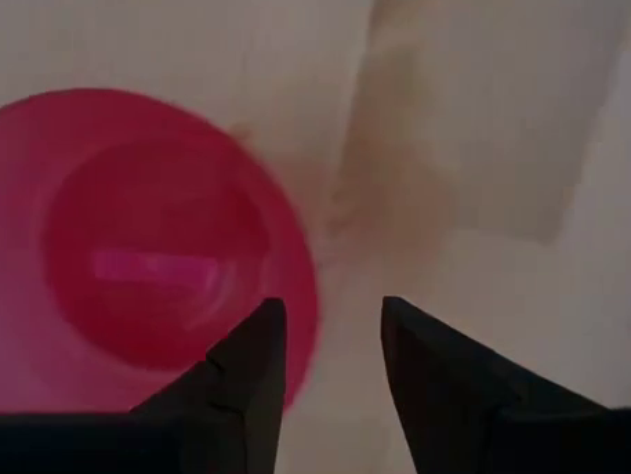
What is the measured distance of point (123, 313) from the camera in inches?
7.01

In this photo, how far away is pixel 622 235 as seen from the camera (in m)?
0.181

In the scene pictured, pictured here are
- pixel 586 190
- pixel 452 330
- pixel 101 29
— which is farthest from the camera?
pixel 586 190

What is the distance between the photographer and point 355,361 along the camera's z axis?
0.190 meters

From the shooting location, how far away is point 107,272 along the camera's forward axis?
6.83 inches

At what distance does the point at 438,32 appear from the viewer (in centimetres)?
15.8

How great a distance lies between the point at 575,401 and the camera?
6.1 cm

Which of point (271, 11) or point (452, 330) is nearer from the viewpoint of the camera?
point (452, 330)

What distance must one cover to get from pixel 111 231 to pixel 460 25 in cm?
14.9

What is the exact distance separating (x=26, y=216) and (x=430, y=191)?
6.13 inches

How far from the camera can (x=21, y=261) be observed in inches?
6.74

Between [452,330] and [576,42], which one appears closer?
[452,330]

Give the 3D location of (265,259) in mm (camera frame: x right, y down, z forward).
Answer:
(-20, 9, 176)

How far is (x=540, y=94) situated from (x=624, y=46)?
0.033 metres

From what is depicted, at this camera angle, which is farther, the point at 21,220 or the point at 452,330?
the point at 21,220

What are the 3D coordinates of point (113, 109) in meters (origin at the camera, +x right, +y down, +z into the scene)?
(-0.073, -0.046, 0.158)

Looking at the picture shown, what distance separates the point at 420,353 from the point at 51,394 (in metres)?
0.170

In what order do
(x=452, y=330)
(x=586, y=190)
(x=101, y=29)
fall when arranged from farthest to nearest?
1. (x=586, y=190)
2. (x=101, y=29)
3. (x=452, y=330)

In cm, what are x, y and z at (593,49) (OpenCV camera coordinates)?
(9.9, -6.7, 16.2)

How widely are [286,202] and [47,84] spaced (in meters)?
0.095

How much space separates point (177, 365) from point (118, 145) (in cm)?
9.2

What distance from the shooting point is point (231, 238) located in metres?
0.172

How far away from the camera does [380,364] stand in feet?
0.626
